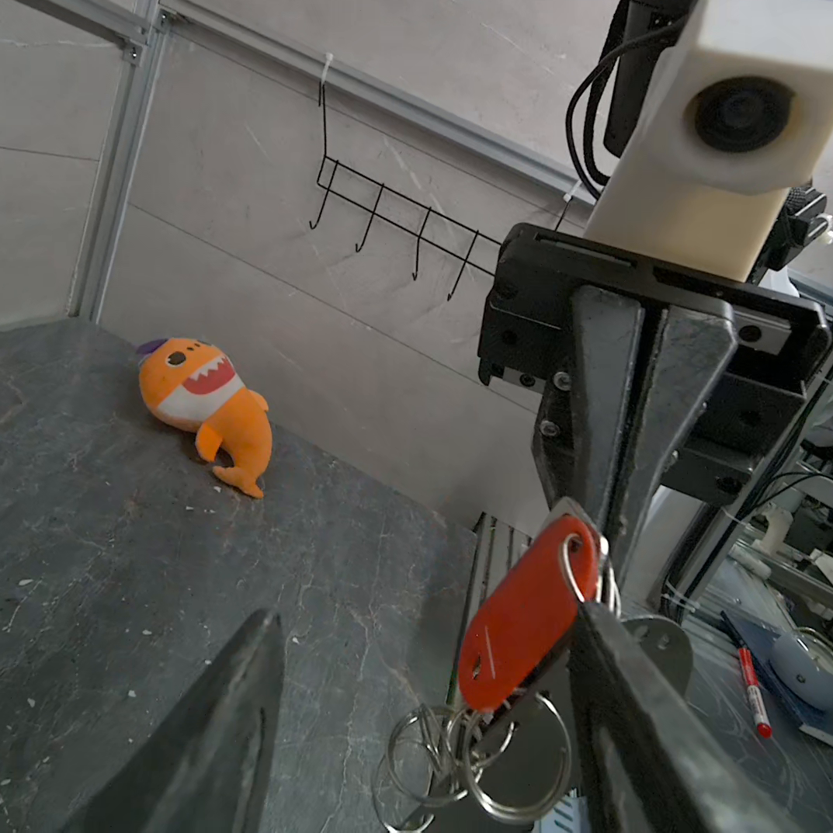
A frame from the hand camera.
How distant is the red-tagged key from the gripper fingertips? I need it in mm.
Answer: 31
